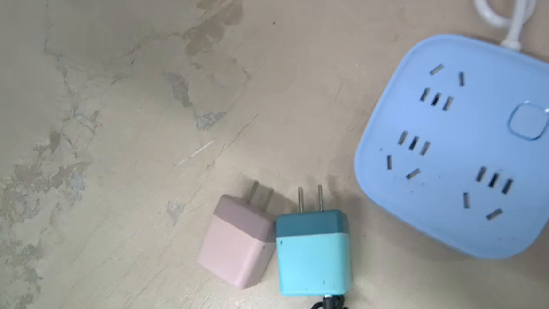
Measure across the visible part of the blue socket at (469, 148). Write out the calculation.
Physical span ~ 9.8 cm
Endpoints: (428, 235), (517, 52)
Apparent span = sqrt((517 - 428)**2 + (235 - 52)**2) = 203 px
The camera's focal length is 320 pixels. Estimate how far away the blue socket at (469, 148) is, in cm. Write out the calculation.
Distance = focal length * physical span / apparent span = 320 * 9.8 / 203 = 15.4 cm
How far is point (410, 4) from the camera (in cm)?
21.3
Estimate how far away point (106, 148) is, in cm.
27.5
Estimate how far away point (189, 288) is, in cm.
23.1
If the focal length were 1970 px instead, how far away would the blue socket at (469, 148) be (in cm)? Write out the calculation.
Distance = focal length * physical span / apparent span = 1970 * 9.8 / 203 = 95.1 cm
